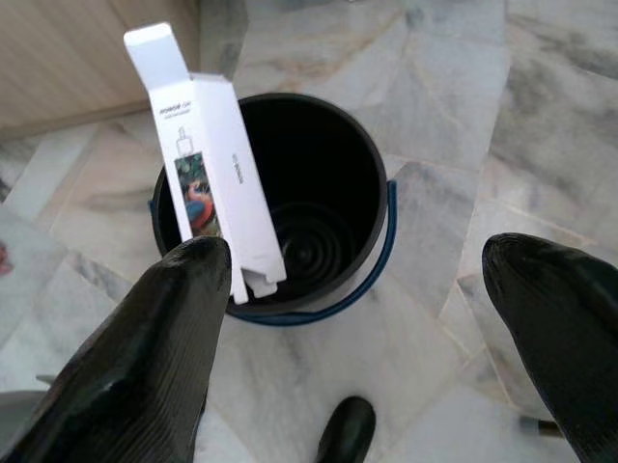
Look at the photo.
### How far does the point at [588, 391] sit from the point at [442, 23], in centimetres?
Around 98.4 centimetres

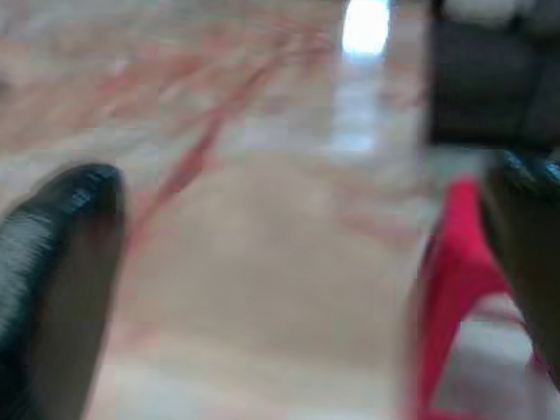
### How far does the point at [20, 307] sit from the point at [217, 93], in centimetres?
Around 43.7 centimetres

